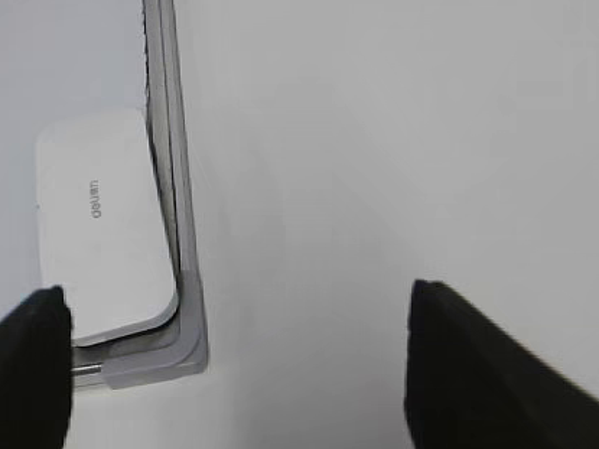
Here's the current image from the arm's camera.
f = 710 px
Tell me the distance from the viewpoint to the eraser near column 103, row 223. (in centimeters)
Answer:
33.1
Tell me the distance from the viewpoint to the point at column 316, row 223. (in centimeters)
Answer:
36.2
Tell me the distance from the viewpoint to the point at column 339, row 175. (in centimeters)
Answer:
37.7
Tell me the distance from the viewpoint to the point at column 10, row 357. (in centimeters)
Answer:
9.2
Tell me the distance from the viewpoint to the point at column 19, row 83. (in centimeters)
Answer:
41.0
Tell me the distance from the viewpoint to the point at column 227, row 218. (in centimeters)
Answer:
36.4
